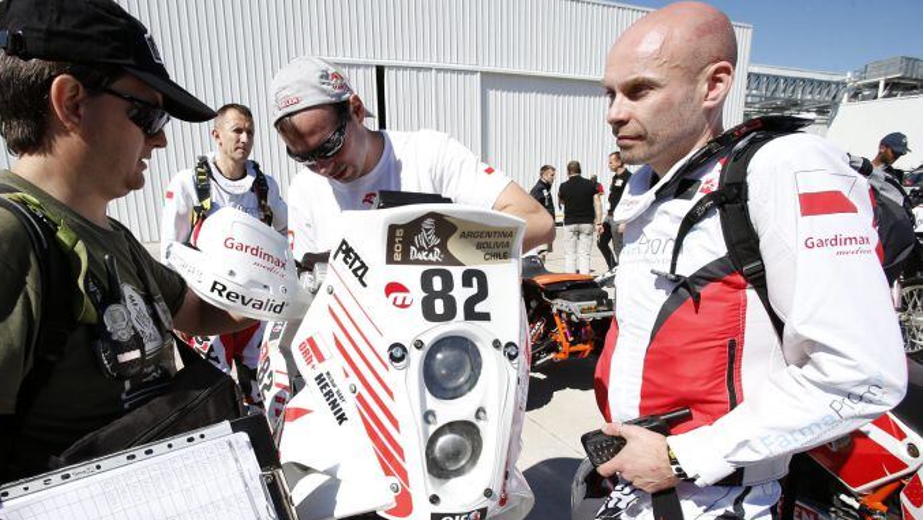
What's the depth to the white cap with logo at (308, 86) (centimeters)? Roughly 134.8 centimeters.
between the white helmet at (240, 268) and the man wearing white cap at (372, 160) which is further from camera The man wearing white cap.
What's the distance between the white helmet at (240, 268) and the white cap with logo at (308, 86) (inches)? Roughly 18.3 inches.
